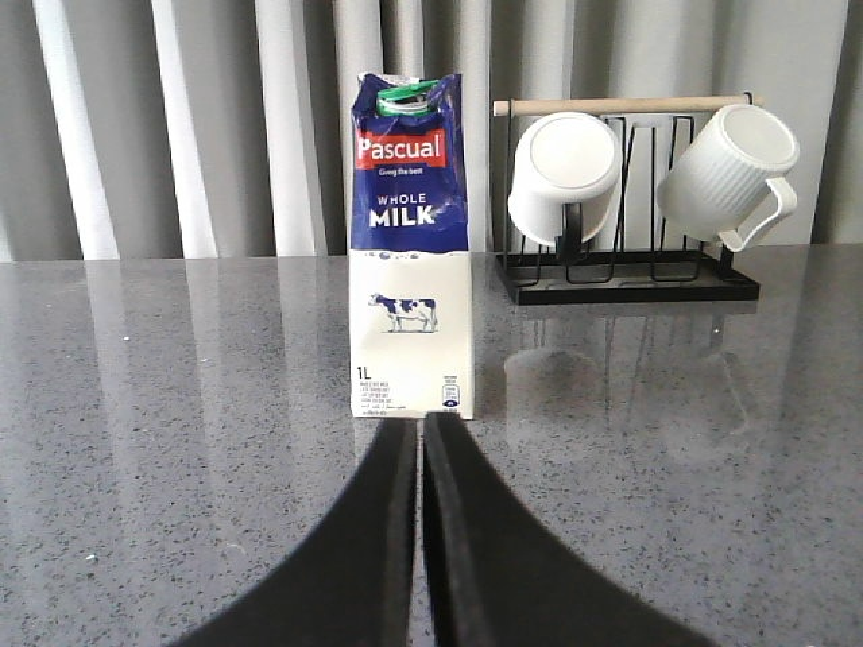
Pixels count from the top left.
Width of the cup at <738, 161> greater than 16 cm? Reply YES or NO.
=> NO
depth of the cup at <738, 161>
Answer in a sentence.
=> The cup at <738, 161> appears at a camera distance of 0.544 m.
